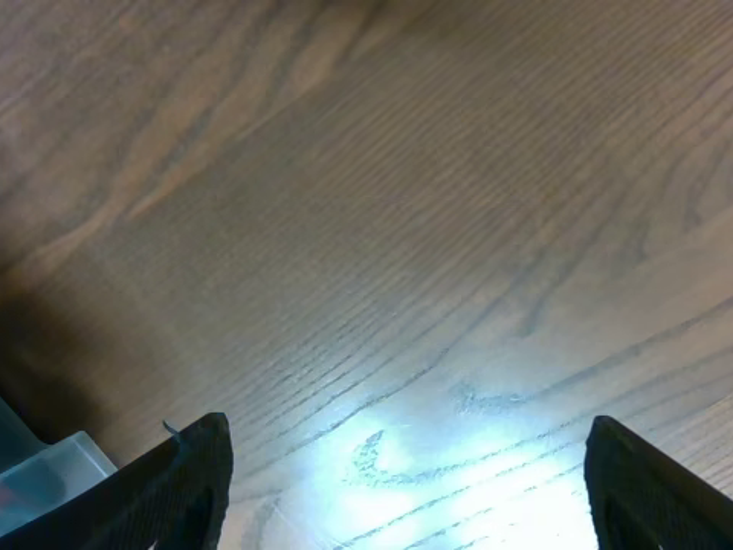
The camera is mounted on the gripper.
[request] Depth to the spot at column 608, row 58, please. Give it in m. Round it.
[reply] 0.25 m
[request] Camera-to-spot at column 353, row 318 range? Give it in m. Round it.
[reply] 0.28 m
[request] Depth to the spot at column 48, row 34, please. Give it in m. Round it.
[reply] 0.28 m
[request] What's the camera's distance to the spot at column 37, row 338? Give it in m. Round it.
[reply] 0.30 m
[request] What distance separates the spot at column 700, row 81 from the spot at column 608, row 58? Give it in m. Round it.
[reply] 0.05 m
